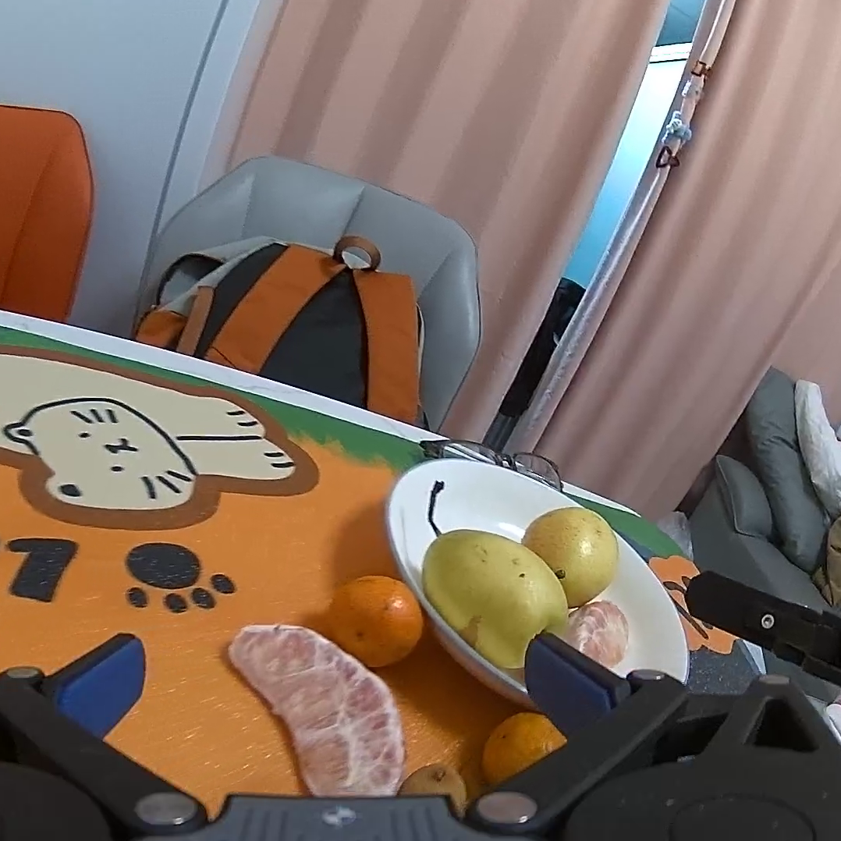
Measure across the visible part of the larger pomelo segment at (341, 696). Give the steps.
Actual span ≈ 4.3 cm
Edges: (286, 730), (377, 676)
Span in the image = √((377 - 286)² + (730 - 676)²) = 106 px
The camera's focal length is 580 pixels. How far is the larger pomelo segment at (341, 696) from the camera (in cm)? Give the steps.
Depth = focal length × actual span / span in the image = 580 × 4.3 / 106 = 23.5 cm
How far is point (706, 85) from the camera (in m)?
1.03
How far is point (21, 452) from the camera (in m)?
0.30
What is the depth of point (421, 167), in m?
1.26
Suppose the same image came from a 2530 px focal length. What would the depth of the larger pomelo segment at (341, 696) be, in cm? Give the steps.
Depth = focal length × actual span / span in the image = 2530 × 4.3 / 106 = 102.6 cm
